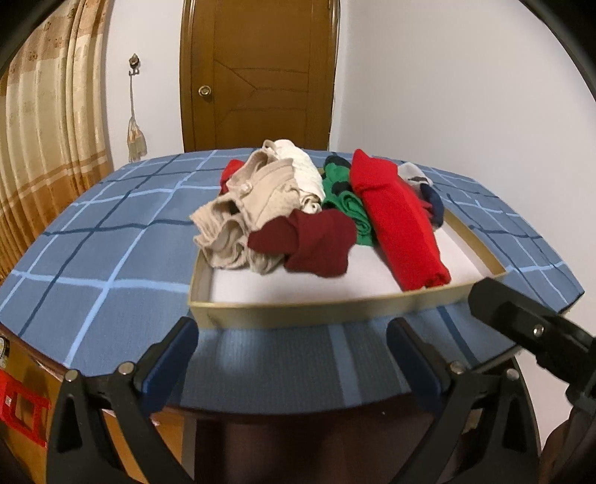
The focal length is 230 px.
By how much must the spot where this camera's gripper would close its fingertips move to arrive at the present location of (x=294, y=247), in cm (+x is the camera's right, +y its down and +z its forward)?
(0.2, -4.0, 3.4)

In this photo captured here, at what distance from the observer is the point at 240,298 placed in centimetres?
17.4

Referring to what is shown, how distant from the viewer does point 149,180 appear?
377 millimetres

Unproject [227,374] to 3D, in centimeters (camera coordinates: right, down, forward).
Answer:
(-4.0, 7.4, 12.3)

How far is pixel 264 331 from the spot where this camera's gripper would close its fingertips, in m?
0.034

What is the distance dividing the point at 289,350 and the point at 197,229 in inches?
6.84

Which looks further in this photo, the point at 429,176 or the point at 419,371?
the point at 429,176

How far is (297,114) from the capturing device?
1183mm

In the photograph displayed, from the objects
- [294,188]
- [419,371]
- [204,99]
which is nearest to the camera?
[419,371]

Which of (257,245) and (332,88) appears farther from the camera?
(332,88)

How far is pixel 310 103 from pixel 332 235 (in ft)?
4.396

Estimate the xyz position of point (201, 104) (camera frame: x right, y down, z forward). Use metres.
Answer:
(-0.477, -0.788, 0.939)

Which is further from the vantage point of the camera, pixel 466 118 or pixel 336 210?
pixel 466 118

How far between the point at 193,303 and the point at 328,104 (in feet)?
4.868

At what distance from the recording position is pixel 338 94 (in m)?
1.179

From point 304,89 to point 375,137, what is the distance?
50.8 centimetres

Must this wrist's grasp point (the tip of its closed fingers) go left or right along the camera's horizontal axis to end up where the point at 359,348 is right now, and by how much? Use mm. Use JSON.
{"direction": "right", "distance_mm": 47}

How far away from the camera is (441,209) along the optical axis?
23.4 centimetres

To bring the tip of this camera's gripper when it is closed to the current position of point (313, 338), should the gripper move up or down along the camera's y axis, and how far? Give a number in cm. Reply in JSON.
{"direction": "down", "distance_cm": 2.3}

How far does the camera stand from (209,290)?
17.5 cm

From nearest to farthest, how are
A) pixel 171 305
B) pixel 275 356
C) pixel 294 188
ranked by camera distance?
pixel 275 356 < pixel 171 305 < pixel 294 188

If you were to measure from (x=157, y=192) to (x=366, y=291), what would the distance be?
0.350m

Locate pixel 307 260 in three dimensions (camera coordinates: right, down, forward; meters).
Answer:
(0.011, 0.004, 0.171)

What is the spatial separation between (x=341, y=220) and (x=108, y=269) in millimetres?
240

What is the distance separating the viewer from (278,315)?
14.3cm

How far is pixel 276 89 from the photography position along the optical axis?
3.412 feet

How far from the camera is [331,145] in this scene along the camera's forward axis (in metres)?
1.406
